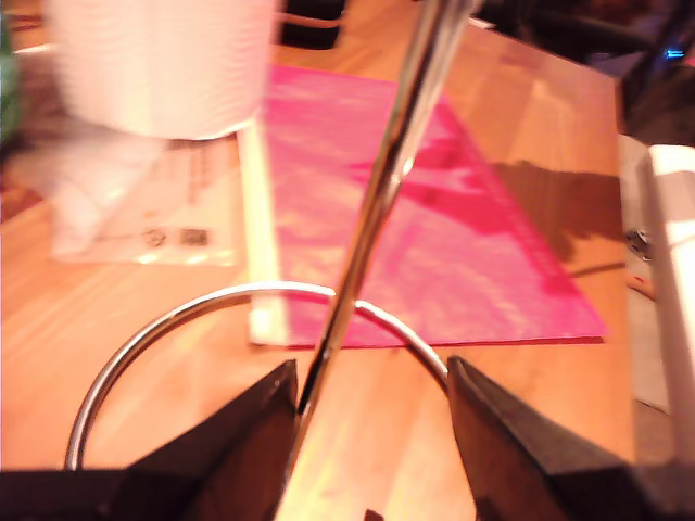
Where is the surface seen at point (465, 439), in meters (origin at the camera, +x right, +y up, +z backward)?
(0.026, -0.040, -0.114)

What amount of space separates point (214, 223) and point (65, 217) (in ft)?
0.20

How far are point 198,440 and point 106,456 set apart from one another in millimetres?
78

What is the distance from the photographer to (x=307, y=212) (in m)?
0.26

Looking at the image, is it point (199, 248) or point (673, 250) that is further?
point (673, 250)

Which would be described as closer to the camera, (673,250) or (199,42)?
(199,42)

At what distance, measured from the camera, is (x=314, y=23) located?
0.41 meters

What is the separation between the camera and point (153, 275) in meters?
0.20

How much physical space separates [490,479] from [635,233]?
0.29m

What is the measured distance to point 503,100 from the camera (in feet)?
1.46

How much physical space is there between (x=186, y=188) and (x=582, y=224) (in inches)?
9.55

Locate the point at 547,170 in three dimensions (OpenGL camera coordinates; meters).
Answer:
(0.142, 0.070, -0.362)

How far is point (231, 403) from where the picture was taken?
0.345 ft

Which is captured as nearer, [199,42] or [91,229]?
[91,229]

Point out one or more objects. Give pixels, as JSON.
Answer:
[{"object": "upright rod", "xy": [380, 186]}]

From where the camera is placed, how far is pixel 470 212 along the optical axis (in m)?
0.29

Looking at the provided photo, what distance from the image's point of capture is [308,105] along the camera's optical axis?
34.0cm

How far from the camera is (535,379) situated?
212 millimetres
